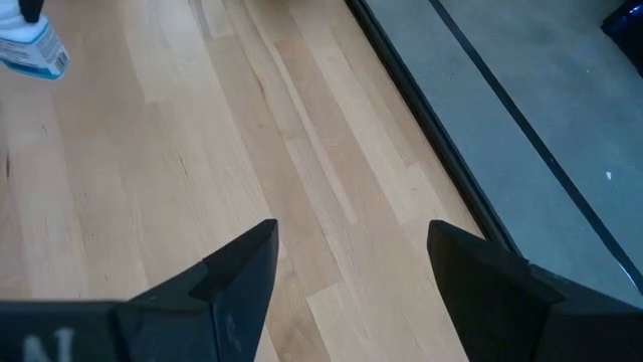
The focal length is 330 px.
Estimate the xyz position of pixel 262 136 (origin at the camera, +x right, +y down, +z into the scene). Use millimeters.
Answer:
(-75, -54, 413)

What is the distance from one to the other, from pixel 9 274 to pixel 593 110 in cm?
266.8

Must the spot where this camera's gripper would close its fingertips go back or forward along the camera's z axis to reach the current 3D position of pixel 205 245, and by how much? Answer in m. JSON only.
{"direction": "forward", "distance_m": 0.240}

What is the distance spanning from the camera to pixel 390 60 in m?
0.49

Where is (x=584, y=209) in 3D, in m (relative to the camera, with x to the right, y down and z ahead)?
(1.377, 0.162, 1.685)

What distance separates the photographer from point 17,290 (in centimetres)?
30.1

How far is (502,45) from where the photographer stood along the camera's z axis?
2.06 m

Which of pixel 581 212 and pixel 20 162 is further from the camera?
pixel 581 212

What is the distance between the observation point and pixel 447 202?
16.81 inches

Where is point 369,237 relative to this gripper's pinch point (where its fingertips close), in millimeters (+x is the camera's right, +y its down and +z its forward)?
(46, 52, 279)

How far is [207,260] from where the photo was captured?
0.07 m

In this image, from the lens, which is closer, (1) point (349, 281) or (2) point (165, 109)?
(1) point (349, 281)

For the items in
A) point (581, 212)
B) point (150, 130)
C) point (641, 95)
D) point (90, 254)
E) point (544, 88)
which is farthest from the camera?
point (641, 95)

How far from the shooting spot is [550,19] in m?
2.29

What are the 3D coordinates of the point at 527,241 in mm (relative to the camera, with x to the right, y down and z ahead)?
(992, 303, 1550)

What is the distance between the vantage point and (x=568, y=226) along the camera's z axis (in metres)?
1.63

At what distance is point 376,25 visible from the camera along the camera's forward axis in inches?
20.03

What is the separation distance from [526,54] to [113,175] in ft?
8.06

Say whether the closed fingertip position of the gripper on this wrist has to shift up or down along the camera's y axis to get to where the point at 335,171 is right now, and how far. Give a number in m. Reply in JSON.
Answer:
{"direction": "up", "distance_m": 0.028}

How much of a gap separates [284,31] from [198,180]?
0.870 feet

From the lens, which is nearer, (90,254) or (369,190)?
(90,254)

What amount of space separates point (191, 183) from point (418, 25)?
198.2cm

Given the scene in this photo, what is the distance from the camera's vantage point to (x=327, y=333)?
1.111ft

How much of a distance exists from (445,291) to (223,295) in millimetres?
63

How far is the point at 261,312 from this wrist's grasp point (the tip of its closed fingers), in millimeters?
38

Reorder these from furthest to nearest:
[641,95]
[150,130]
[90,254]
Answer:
1. [641,95]
2. [150,130]
3. [90,254]

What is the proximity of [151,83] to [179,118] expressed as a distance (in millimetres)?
62
